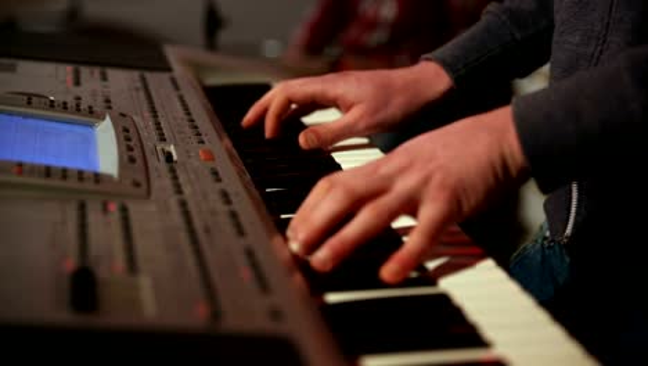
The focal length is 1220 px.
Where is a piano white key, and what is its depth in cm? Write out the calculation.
Pixel: (380, 294)
Edge pixels: (323, 298), (442, 290)
Size in the image = sqrt((442 - 323)^2 + (298 - 290)^2) = 119 px
True size ≈ 7.7 cm
Depth = focal length * true size / size in the image = 1220 * 7.7 / 119 = 78.9 cm
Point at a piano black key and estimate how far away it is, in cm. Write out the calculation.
Pixel: (400, 325)
Edge pixels: (327, 323), (477, 330)
Size in the image = sqrt((477 - 327)^2 + (330 - 323)^2) = 150 px
True size ≈ 9.3 cm
Depth = focal length * true size / size in the image = 1220 * 9.3 / 150 = 75.6 cm
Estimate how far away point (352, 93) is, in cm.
101.9
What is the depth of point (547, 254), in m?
1.029
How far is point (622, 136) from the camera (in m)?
0.793
